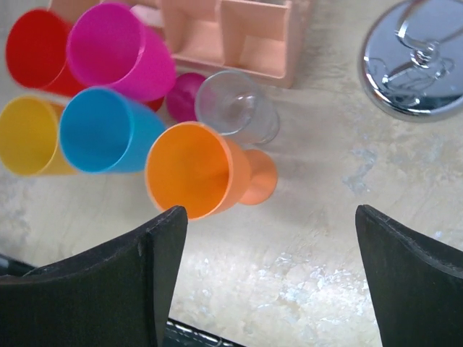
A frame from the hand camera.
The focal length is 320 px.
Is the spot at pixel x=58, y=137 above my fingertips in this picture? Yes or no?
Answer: Yes.
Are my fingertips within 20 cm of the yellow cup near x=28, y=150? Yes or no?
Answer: no
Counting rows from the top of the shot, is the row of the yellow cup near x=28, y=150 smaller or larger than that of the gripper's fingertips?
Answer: The row number is smaller for the yellow cup near x=28, y=150.
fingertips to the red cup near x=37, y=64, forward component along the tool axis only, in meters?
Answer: Close to 0.229 m.
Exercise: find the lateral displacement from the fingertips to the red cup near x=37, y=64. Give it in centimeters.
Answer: Looks like 25.8 cm left.
